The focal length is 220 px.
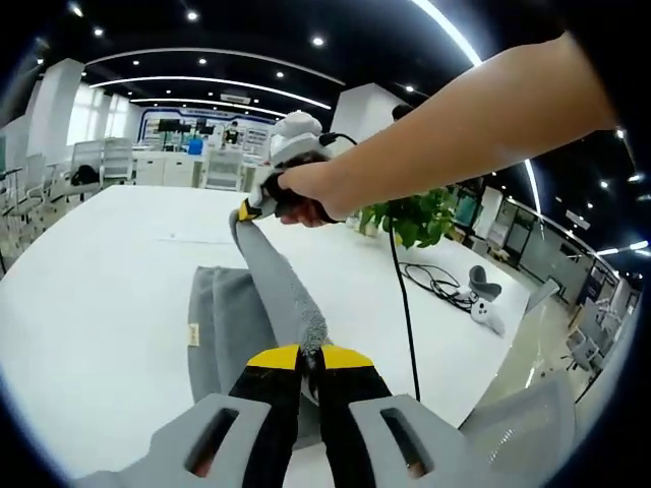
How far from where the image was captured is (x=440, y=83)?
2.164 metres

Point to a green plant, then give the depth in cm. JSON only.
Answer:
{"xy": [417, 216], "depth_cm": 66.1}

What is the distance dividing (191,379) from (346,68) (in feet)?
13.678

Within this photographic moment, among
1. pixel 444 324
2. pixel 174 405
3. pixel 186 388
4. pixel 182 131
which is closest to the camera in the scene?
pixel 174 405

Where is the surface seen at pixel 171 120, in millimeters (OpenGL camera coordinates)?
(-3885, 3384, -3979)

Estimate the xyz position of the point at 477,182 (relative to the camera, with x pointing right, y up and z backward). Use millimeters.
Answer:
(1463, 599, -1507)

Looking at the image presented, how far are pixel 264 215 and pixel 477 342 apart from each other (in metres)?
0.545

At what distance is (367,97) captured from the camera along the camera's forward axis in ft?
9.504

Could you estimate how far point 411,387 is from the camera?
249 millimetres

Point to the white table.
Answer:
[92, 295]

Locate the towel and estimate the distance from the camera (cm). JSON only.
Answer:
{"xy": [229, 325], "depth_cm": 28.2}

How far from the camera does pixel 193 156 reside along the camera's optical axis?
98.29 inches

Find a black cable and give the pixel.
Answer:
(408,322)

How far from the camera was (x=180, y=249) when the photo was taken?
420 millimetres

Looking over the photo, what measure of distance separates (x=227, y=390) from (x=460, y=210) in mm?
2032

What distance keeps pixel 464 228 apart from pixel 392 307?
171.2 centimetres

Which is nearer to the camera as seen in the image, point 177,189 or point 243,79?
point 177,189

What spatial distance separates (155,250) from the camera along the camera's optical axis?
0.382m

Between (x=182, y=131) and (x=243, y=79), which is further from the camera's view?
(x=182, y=131)

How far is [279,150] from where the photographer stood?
25.9 cm

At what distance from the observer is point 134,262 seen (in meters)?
0.318
